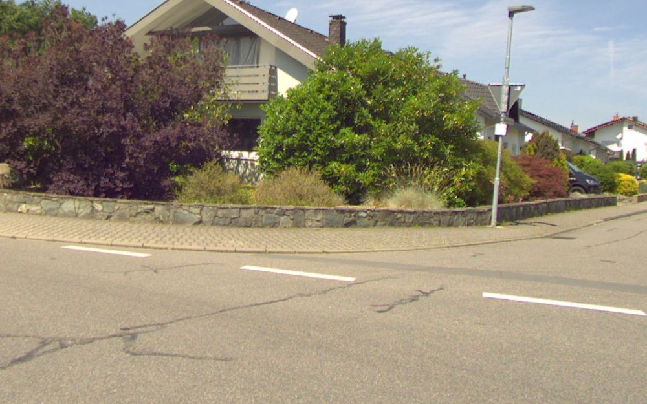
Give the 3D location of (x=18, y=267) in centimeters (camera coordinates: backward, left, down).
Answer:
(-708, 355, 77)

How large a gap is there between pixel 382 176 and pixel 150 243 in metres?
8.76

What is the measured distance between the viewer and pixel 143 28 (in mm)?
24163

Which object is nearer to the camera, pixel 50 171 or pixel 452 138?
pixel 50 171

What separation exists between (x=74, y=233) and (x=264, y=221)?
386cm

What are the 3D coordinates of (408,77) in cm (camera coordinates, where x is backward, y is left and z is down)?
(-2012, -251, -365)

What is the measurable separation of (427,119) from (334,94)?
2.62 m

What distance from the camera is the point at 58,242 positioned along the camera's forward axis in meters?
9.58

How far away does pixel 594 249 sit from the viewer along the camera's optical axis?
12711 mm

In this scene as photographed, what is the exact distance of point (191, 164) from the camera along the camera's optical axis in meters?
14.8

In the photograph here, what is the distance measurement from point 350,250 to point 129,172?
5268 millimetres

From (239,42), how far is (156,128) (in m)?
10.3

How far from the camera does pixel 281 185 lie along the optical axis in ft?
50.1

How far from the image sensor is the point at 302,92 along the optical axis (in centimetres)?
1878

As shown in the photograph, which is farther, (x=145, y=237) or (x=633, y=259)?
(x=633, y=259)

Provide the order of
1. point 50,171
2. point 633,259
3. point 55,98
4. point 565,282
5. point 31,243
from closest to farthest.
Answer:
point 565,282
point 31,243
point 633,259
point 55,98
point 50,171

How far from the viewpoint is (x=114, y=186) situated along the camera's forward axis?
13328mm

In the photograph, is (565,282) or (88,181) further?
(88,181)

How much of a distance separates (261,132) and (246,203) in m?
7.74

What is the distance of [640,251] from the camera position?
1270 cm

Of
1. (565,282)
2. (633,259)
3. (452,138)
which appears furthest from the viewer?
(452,138)

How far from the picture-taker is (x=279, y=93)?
72.8 ft

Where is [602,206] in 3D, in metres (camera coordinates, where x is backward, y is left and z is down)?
(-26.54, -10.22, 0.10)
